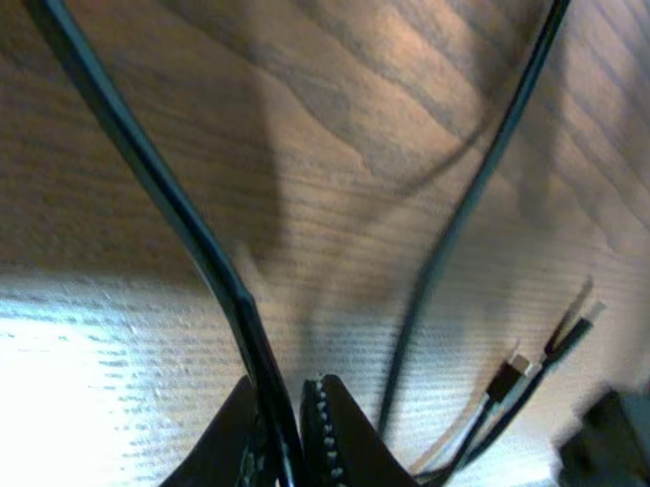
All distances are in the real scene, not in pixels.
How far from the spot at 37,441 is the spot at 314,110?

4.0 inches

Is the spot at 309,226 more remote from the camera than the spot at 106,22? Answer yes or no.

Yes

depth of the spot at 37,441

3.7 inches

